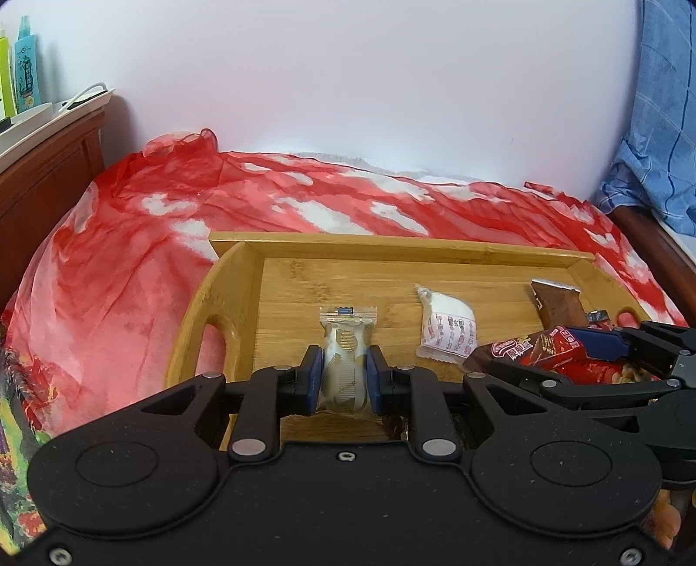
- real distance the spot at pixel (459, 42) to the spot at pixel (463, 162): 209 millimeters
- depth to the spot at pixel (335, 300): 216 millimeters
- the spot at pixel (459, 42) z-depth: 373 millimeters
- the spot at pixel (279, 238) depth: 234 millimeters
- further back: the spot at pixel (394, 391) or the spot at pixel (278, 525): The spot at pixel (394, 391)
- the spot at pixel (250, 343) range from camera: 182 millimeters
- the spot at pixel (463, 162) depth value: 510 millimeters
